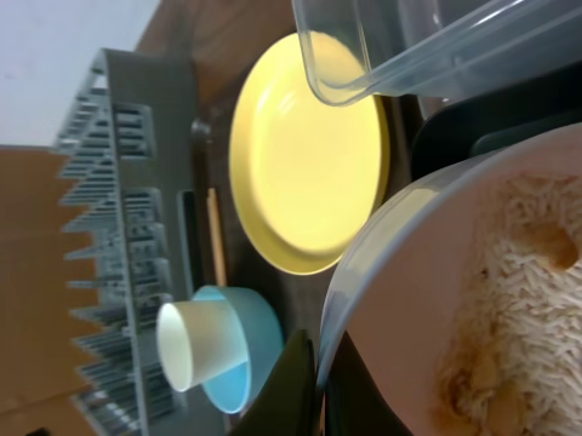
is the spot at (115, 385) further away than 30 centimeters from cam yes
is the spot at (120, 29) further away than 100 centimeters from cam no
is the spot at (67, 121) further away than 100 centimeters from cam no
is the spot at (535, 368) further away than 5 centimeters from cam yes
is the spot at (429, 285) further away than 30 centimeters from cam no
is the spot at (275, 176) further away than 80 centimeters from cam no
